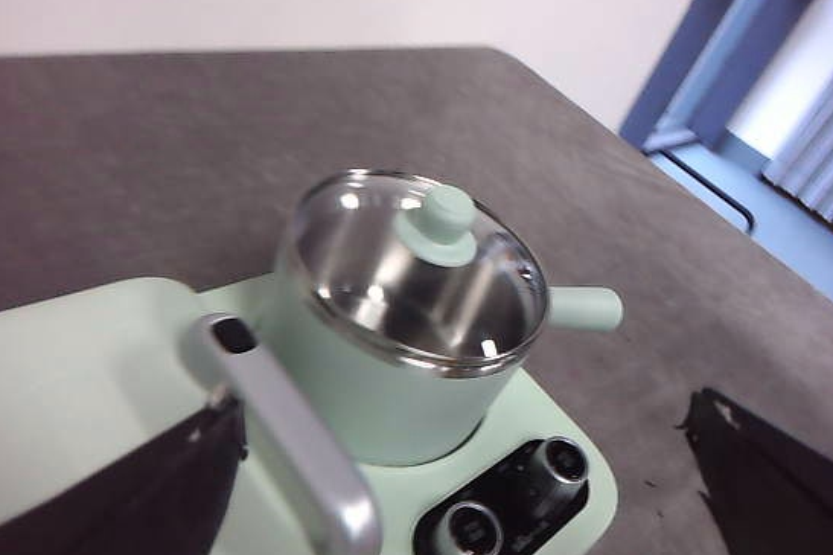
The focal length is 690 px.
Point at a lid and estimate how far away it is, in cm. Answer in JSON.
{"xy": [407, 266], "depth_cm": 36.8}
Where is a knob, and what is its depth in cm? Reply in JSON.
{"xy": [468, 537], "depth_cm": 35.8}
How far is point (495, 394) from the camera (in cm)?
39.0
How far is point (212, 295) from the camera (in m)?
0.430
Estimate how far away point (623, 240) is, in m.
0.811
